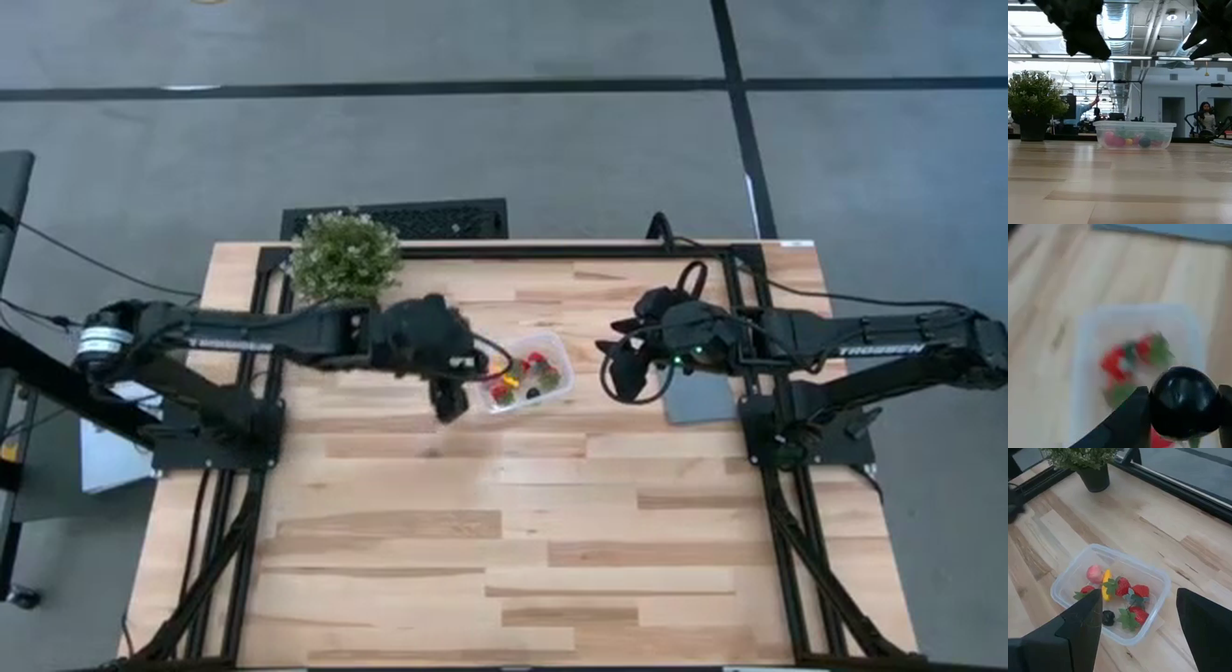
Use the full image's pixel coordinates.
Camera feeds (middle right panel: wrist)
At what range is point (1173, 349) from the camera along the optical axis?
33.2cm

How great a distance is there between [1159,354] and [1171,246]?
0.195 m

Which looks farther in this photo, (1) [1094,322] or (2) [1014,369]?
(2) [1014,369]

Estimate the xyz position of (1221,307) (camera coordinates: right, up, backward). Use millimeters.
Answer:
(131, 36, -358)

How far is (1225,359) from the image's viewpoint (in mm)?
319

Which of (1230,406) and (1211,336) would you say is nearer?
(1230,406)

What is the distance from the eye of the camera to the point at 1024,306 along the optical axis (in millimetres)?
386

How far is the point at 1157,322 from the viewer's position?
1.166 feet

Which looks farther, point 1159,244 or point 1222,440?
point 1159,244

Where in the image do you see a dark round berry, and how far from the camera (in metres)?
(1182, 403), 0.089 metres

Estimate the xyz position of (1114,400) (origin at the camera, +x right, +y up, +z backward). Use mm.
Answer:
(-4, -64, -281)

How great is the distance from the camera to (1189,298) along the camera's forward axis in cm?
37.0

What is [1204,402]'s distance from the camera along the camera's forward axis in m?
0.089

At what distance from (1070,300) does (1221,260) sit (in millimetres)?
218

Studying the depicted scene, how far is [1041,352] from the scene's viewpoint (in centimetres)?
34.7

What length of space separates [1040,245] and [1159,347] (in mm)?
254

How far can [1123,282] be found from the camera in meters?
0.393

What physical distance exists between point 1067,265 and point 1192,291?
178 millimetres
